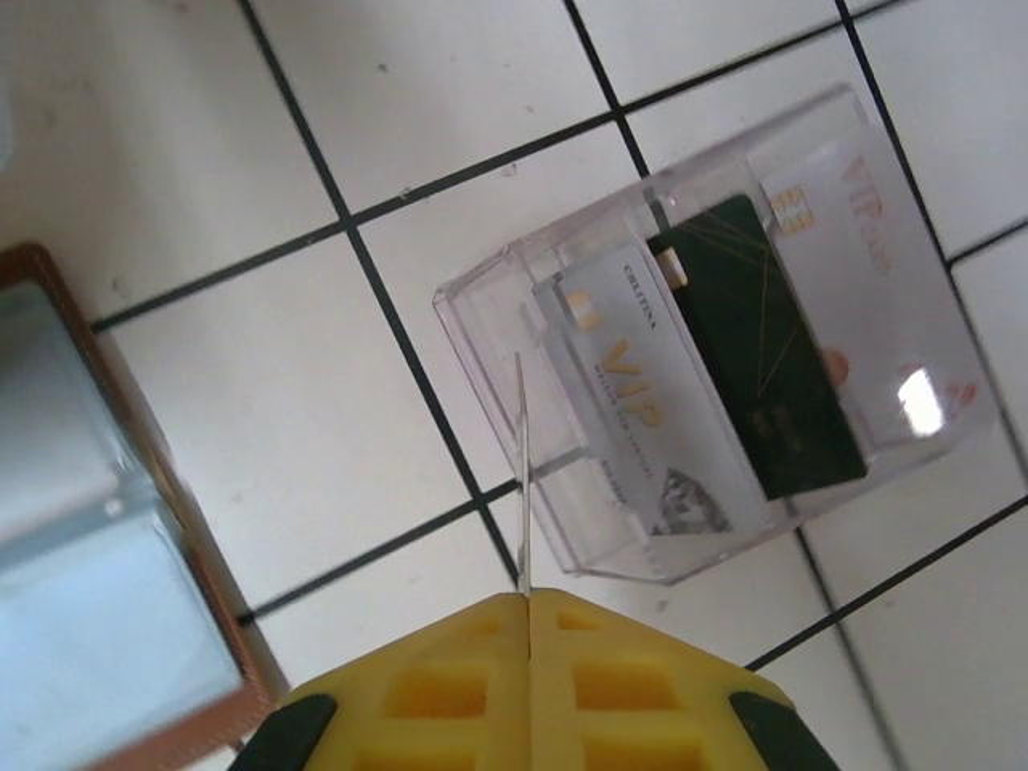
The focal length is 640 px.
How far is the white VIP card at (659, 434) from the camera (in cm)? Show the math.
True size ≈ 8.6 cm
Endpoints: (579, 262), (704, 531)
Apparent size = √((704 - 579)² + (531 - 262)²) = 297 px
Depth = focal length × true size / apparent size = 640 × 8.6 / 297 = 18.5 cm
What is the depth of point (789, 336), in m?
0.172
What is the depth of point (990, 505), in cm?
24.7
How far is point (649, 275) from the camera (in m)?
0.164
